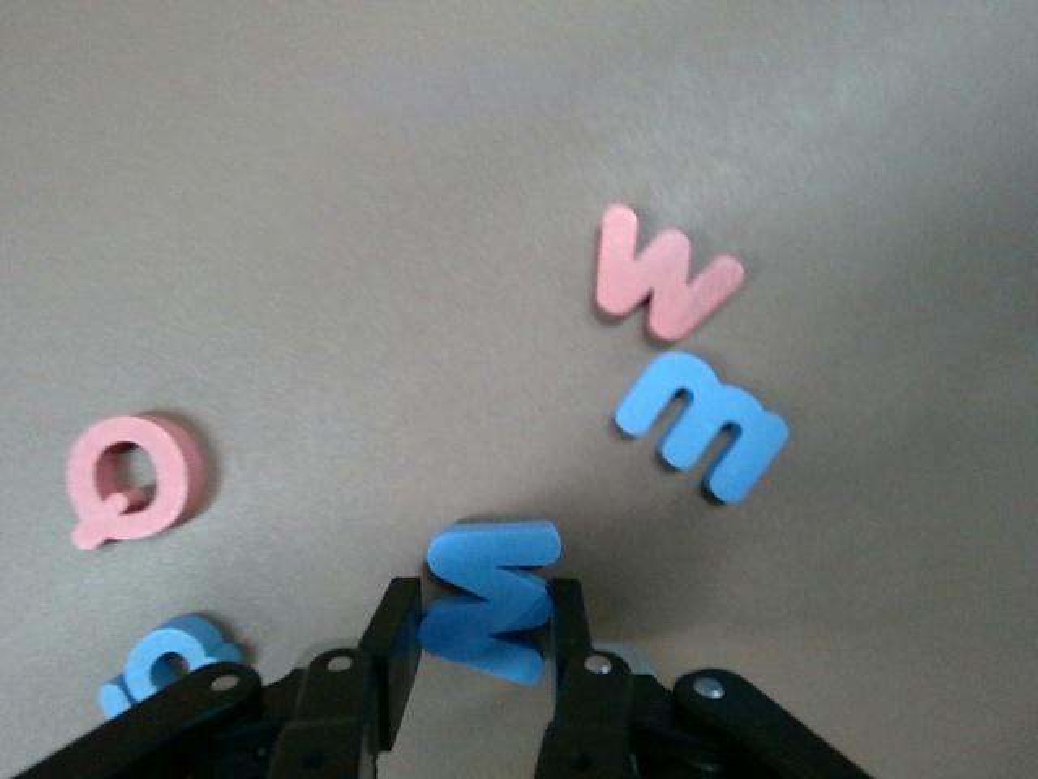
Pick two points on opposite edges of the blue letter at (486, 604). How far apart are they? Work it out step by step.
True size ≈ 3.6 cm
Edges: (478, 668), (497, 523)
Size in the image = √((497 − 478)² + (668 − 523)²) = 146 px
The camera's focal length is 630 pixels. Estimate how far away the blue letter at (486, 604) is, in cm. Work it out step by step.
Distance = focal length × true size ÷ size in the image = 630 × 3.6 ÷ 146 = 15.5 cm
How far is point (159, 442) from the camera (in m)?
0.158
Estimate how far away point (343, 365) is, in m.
0.161
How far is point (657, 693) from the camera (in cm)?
11.8
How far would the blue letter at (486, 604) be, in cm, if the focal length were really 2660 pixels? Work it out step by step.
Distance = focal length × true size ÷ size in the image = 2660 × 3.6 ÷ 146 = 65.6 cm
